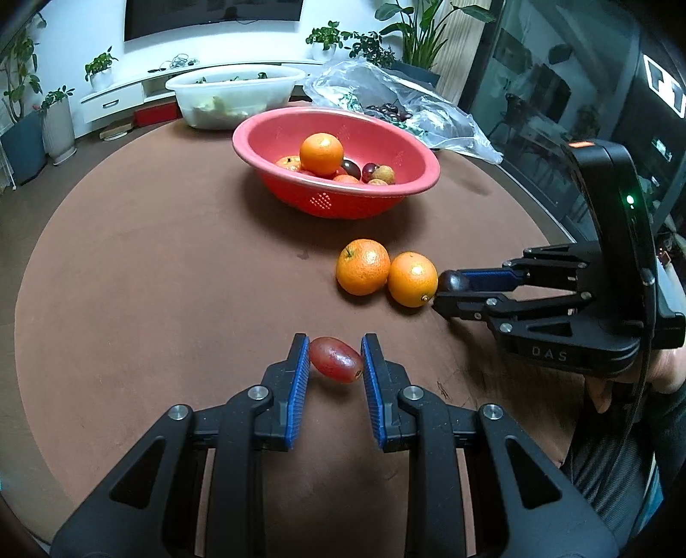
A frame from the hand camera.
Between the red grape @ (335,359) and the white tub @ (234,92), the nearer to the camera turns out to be the red grape.
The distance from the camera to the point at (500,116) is 78.9 inches.
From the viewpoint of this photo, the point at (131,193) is 8.5 inches away.
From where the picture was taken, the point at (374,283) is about 6.6 inches away.
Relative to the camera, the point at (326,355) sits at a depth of 4.5 inches.
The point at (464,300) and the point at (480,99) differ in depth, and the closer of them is the point at (464,300).
